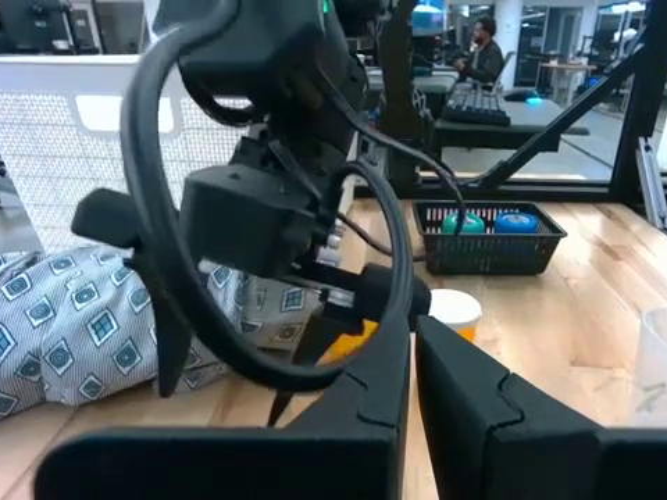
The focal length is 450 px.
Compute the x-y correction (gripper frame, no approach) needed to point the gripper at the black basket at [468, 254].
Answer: right: 93 millimetres; down: 111 millimetres
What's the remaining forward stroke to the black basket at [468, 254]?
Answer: ~361 millimetres
